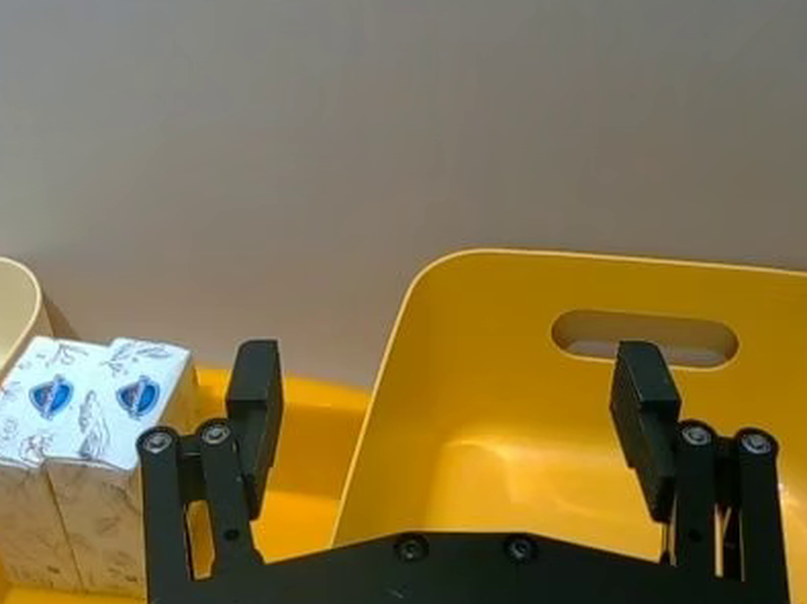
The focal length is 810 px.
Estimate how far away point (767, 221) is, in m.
0.32
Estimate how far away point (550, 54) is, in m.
0.29
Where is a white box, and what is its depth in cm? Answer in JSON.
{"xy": [139, 384], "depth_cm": 31.6}
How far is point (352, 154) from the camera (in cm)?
33.8
